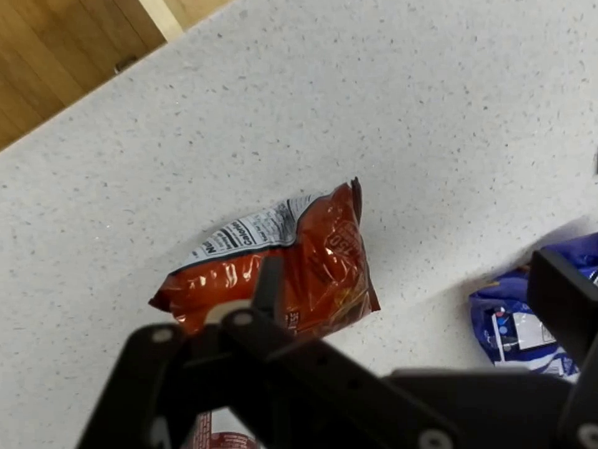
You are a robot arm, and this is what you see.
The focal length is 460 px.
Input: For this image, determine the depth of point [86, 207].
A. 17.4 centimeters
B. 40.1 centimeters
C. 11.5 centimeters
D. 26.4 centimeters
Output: D
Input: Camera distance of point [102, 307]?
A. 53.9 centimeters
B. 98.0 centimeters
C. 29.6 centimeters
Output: C
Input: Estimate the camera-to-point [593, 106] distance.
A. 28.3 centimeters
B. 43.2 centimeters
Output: A
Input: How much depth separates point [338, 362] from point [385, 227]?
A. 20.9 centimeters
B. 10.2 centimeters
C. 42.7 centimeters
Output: A
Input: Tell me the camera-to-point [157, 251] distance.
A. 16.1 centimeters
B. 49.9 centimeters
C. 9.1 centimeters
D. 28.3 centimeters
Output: D
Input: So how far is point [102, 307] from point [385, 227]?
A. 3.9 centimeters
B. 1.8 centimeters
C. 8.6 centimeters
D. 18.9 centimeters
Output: D
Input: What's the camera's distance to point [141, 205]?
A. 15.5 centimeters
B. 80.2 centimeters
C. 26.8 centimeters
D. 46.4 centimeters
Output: C
